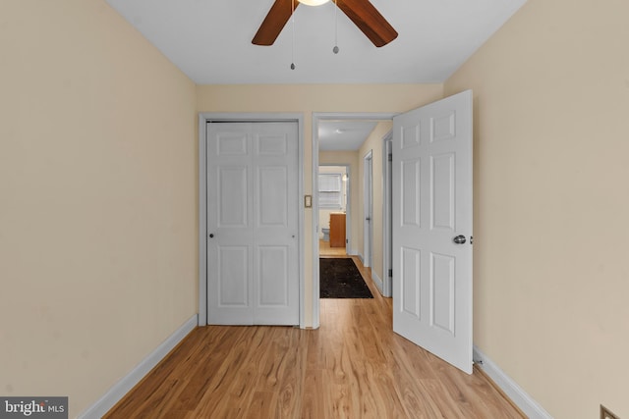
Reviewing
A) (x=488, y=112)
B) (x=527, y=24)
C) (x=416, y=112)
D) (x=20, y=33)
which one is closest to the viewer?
(x=20, y=33)

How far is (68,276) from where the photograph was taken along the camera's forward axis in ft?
4.80

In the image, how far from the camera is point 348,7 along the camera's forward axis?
50.7 inches

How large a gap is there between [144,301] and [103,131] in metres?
1.18

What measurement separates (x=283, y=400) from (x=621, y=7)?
2579 mm

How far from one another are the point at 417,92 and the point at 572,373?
242 centimetres

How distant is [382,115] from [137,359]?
284 centimetres

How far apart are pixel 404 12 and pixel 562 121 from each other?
1076mm

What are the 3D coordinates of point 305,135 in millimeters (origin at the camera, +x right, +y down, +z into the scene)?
(-92, -723, 2889)

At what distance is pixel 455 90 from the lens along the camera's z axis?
2.60m

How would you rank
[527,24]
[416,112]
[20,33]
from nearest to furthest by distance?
[20,33]
[527,24]
[416,112]

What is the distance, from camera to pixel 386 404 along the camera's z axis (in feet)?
5.90

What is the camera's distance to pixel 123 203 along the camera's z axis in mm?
1861

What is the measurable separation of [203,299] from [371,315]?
70.0 inches

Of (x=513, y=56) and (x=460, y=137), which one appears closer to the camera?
(x=513, y=56)

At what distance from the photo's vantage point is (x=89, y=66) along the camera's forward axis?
1.60 m

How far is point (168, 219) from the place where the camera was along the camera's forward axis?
2.43 metres

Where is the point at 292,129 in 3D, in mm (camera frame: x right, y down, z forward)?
(-221, -804, 2936)

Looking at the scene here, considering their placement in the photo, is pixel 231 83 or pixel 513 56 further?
pixel 231 83

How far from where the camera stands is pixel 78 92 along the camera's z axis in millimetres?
1520

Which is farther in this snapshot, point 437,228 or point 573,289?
point 437,228

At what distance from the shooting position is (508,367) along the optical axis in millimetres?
1904

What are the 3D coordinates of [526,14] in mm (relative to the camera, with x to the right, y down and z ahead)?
(1243, -1148, 1728)
